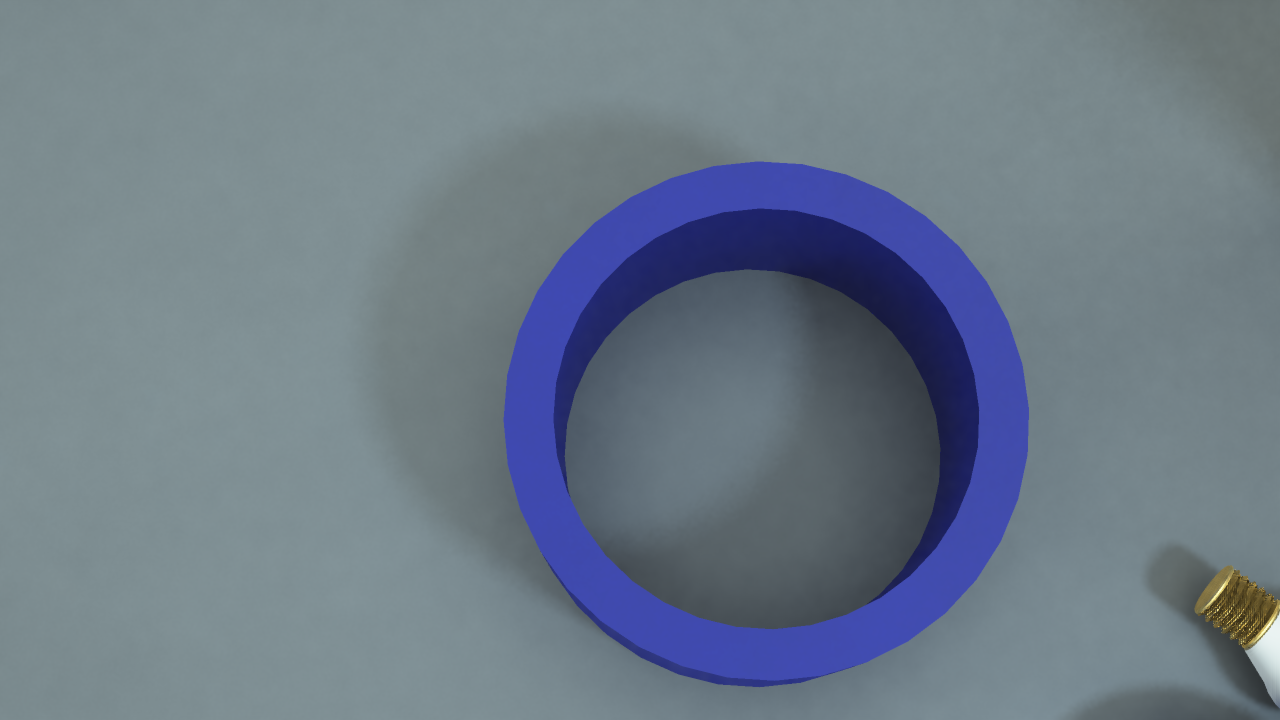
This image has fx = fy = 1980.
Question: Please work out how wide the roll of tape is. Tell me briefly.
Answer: 0.093 m, roughly.

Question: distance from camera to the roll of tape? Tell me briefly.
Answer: The depth is 0.380 m.

